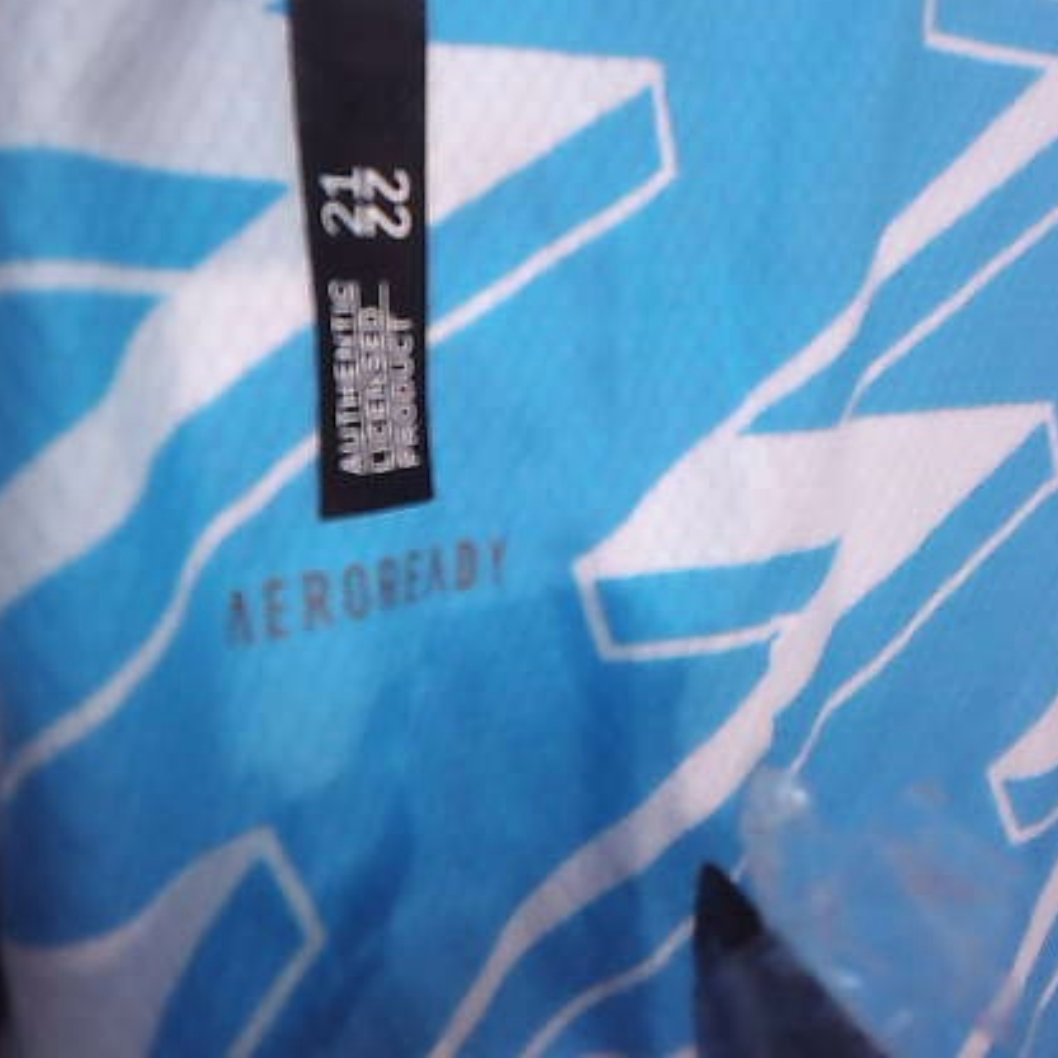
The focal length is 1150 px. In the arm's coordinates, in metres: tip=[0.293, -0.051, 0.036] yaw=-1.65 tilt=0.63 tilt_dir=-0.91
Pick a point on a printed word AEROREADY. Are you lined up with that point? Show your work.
Printed word AEROREADY: pixel (370, 593)
Going straight down, the gripper lands at: (275, 847)
Gap right in the image ≈ 0.010 m
Gap up in the image ≈ 0.023 m
Image right, in the arm's axes = (cos(yaw), sin(yaw)) = (cos(-1.65), sin(-1.65)) = (-0.079, -0.997)
Image up, in the arm's axes = (-sin(yaw), cos(yaw)) = (0.997, -0.079)
Move = gap right * image right + gap up * image up = 0.010 * (-0.079, -0.997) + 0.023 * (0.997, -0.079) = (0.022, -0.012) m
Target = tip + move = (0.293, -0.051) + (0.022, -0.012) = (0.315, -0.063) m
Distance to move = sqrt(0.022^2 + (-0.012)^2) = 0.025 m
Lined up (within 0.02 m)? 0.025 >= 0.02, so no
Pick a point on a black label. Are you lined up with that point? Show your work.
Black label: pixel (359, 222)
Going straight down, the gripper lands at: (275, 847)
Gap right in the image ≈ 0.007 m
Gap up in the image ≈ 0.058 m
Image right, in the arm's axes = (cos(yaw), sin(yaw)) = (cos(-1.65), sin(-1.65)) = (-0.079, -0.997)
Image up, in the arm's axes = (-sin(yaw), cos(yaw)) = (0.997, -0.079)
Move = gap right * image right + gap up * image up = 0.007 * (-0.079, -0.997) + 0.058 * (0.997, -0.079) = (0.057, -0.012) m
Target = tip + move = (0.293, -0.051) + (0.057, -0.012) = (0.350, -0.063) m
Distance to move = sqrt(0.057^2 + (-0.012)^2) = 0.058 m
Lined up (within 0.02 m)? 0.058 >= 0.02, so no
